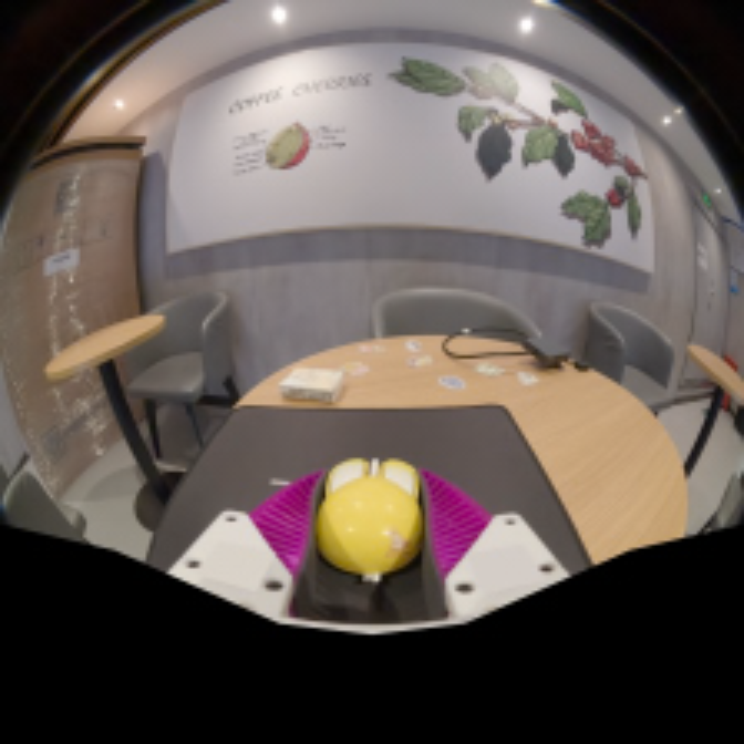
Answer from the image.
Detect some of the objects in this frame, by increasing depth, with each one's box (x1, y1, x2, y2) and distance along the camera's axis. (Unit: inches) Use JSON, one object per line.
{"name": "small sticker", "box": [389, 531, 409, 555], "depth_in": 4.0}
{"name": "black mat", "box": [146, 405, 591, 575], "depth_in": 9.0}
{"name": "white small box", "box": [279, 369, 345, 402], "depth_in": 12.3}
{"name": "black cable with adapter", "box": [442, 329, 588, 372], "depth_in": 14.6}
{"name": "gray chair", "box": [372, 289, 541, 339], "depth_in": 42.0}
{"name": "gray chair", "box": [126, 292, 239, 455], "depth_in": 52.9}

